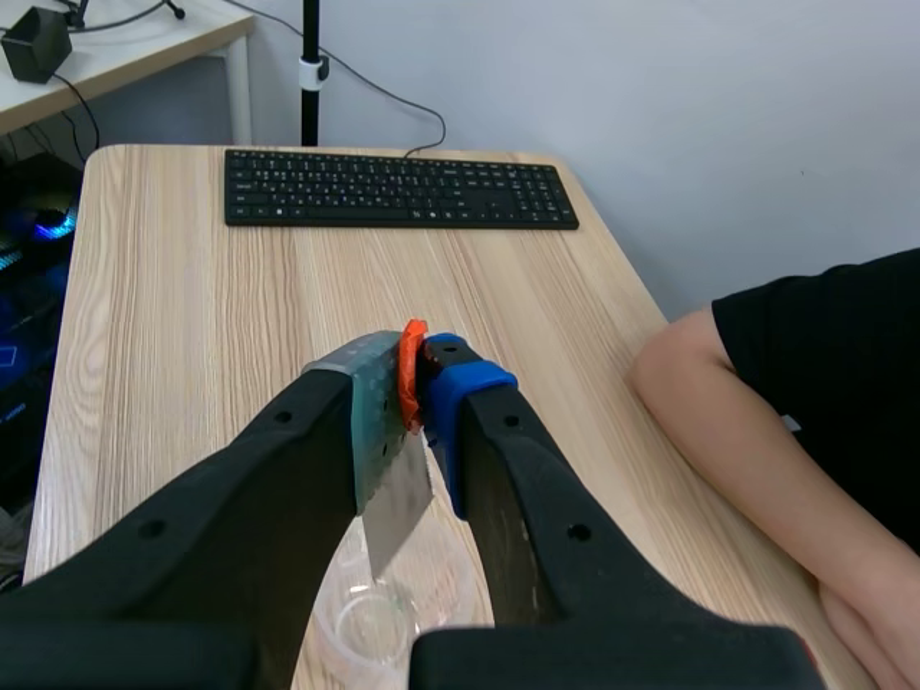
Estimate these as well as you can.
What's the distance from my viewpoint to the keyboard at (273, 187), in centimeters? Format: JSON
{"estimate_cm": 61}
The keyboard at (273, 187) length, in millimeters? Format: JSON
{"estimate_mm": 403}
